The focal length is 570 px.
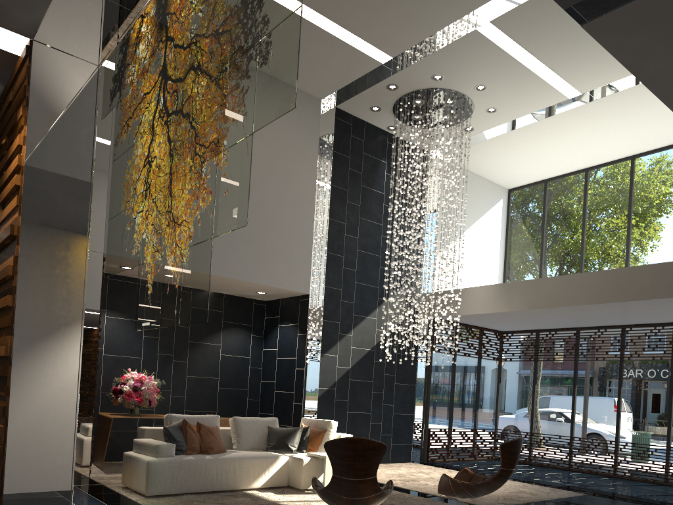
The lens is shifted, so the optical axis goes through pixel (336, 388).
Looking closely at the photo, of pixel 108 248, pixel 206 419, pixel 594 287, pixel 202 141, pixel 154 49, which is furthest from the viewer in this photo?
pixel 594 287

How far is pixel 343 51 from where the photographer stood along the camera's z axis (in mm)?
7809

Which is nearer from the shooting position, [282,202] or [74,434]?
[74,434]

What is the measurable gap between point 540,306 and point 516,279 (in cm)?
325

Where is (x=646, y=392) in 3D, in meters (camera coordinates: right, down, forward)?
(5.50, 0.06, 10.06)

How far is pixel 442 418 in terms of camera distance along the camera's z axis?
1129cm

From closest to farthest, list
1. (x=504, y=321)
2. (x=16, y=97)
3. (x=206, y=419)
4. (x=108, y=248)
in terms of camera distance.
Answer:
(x=16, y=97), (x=108, y=248), (x=206, y=419), (x=504, y=321)

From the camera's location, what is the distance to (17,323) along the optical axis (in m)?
2.65

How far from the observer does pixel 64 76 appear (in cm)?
275

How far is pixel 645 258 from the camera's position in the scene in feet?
33.4

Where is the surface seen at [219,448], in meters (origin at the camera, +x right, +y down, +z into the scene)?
(-1.40, 0.72, 6.76)

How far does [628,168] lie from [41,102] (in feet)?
35.2

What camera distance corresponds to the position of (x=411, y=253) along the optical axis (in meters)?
9.80

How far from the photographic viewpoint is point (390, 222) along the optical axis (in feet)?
33.5

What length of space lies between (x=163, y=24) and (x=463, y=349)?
27.0 ft

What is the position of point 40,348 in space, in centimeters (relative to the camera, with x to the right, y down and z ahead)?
(-142, -19, 272)

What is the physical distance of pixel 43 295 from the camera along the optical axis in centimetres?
272

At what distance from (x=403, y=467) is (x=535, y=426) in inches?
138

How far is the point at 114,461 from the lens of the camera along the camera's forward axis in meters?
8.49

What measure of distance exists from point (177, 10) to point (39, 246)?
9.62 ft

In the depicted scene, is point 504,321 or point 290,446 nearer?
point 290,446

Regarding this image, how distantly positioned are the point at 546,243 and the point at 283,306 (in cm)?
585

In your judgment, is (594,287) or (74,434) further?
(594,287)
